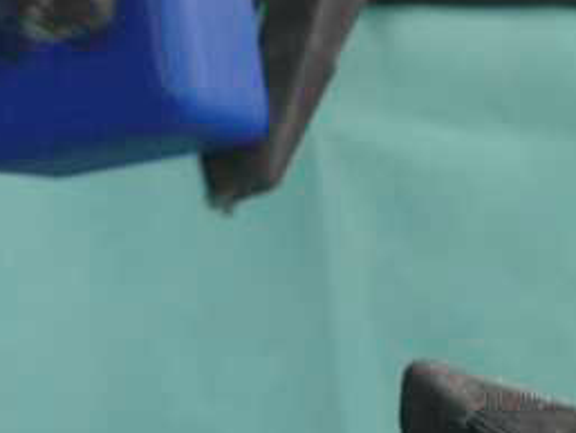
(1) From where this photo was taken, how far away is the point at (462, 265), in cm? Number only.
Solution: 59.6
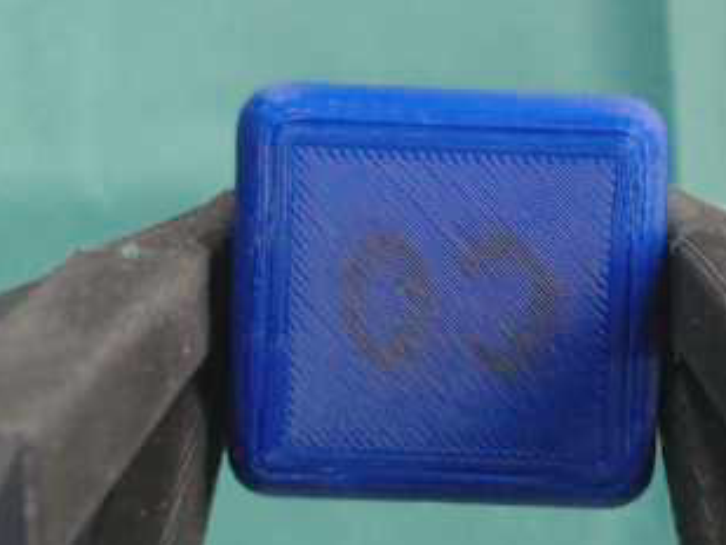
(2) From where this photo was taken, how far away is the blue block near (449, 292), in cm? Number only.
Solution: 14.5
